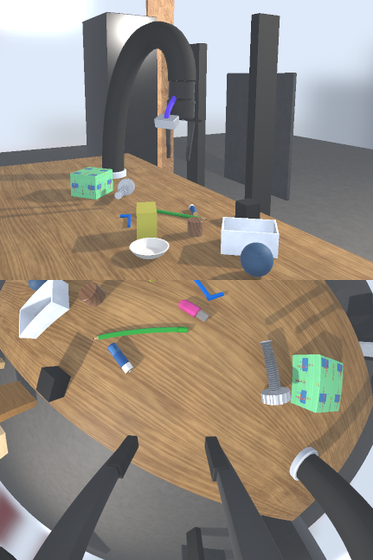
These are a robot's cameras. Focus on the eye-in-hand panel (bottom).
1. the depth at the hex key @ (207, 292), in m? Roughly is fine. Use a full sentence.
The depth of the hex key @ (207, 292) is 0.15m.
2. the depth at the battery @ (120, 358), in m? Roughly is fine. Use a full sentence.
The depth of the battery @ (120, 358) is 0.17m.
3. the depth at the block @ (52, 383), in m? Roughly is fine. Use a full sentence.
The depth of the block @ (52, 383) is 0.15m.
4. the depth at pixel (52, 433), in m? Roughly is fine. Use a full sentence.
The depth of pixel (52, 433) is 0.88m.
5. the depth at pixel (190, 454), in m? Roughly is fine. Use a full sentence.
The depth of pixel (190, 454) is 0.24m.
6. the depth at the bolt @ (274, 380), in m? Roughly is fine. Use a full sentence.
The depth of the bolt @ (274, 380) is 0.18m.
